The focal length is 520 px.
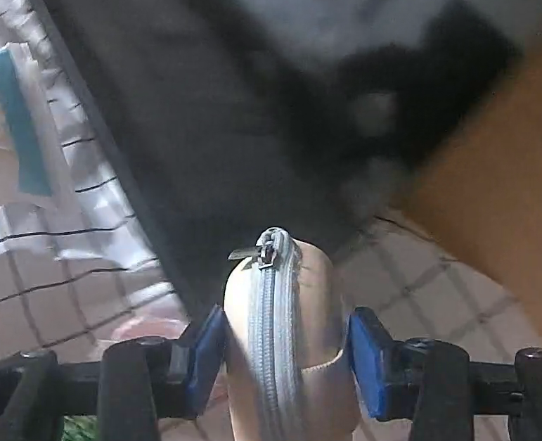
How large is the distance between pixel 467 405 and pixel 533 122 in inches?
10.11

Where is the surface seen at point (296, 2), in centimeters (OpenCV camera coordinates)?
(1.2, -10.1, 22.6)

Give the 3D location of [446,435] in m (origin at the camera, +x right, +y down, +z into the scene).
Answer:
(0.024, 0.030, 0.063)

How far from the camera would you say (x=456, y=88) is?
18.7 cm

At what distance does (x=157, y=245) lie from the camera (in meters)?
0.33

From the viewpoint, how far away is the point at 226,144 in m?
0.27

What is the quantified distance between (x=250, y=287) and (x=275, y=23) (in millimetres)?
158

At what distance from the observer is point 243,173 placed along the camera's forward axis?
27.0 centimetres

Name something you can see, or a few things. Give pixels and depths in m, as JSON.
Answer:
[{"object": "round beige zip pouch", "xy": [285, 333], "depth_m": 0.117}]

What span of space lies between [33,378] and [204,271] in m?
0.23

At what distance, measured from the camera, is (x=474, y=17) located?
6.89 inches

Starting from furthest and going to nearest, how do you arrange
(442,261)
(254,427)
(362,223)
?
(442,261)
(362,223)
(254,427)

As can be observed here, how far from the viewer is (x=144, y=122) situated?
318 mm

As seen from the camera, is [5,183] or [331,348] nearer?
[331,348]

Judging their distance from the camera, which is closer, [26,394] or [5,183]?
[26,394]

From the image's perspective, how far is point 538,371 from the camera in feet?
0.26

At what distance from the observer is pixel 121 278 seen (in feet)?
1.23

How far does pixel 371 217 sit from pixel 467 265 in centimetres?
14.7
